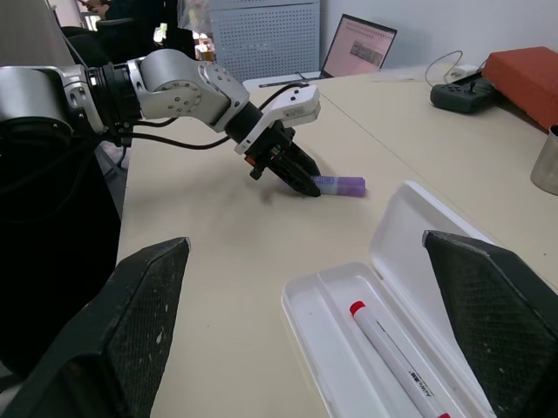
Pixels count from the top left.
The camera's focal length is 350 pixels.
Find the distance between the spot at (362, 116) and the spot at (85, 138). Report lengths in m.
Approximately 0.483 meters
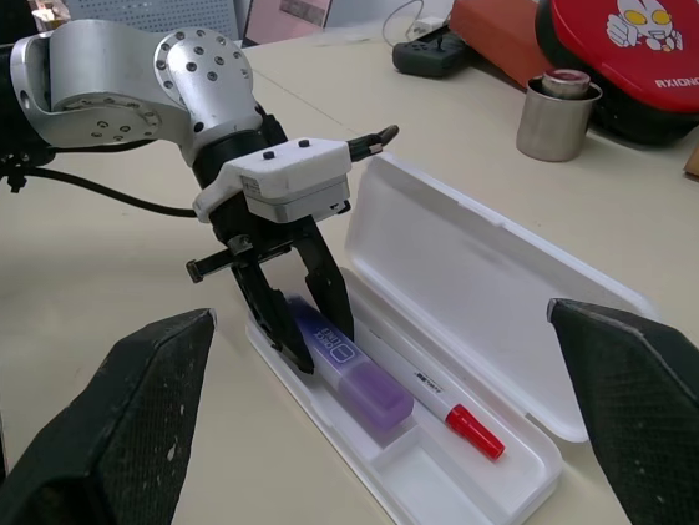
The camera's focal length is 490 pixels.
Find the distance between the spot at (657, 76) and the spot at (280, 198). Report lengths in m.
Approximately 0.529 meters
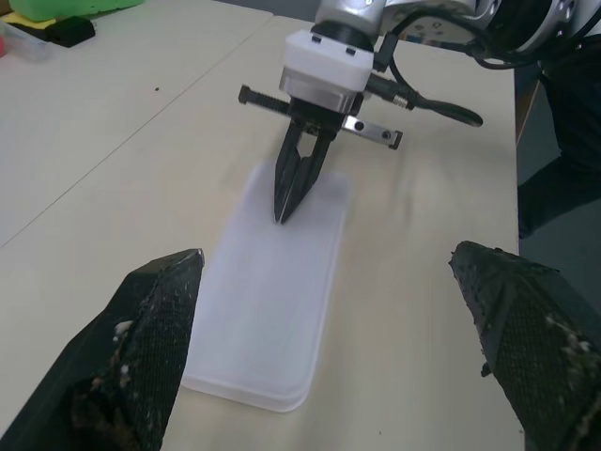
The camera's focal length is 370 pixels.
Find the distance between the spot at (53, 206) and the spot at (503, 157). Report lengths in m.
Approximately 0.458 meters
